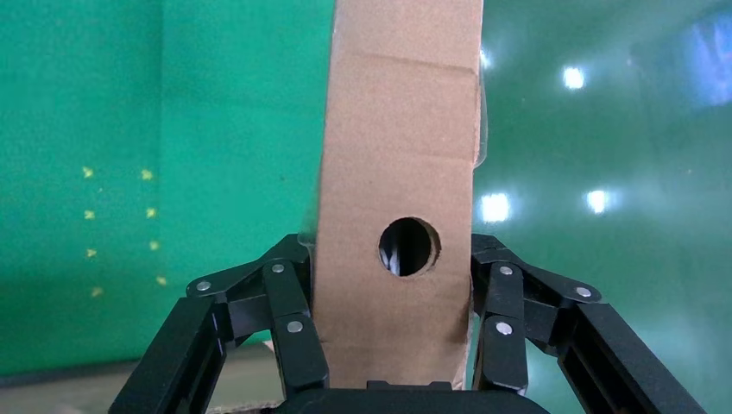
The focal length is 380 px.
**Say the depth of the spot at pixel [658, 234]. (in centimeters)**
That's 84.7 centimeters.

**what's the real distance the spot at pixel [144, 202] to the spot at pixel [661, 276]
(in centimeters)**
Estimated: 103.9 centimeters.

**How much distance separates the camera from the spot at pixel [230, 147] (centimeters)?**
60.1 centimeters from the camera.

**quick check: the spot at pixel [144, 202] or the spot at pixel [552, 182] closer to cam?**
The spot at pixel [144, 202] is nearer the lens.

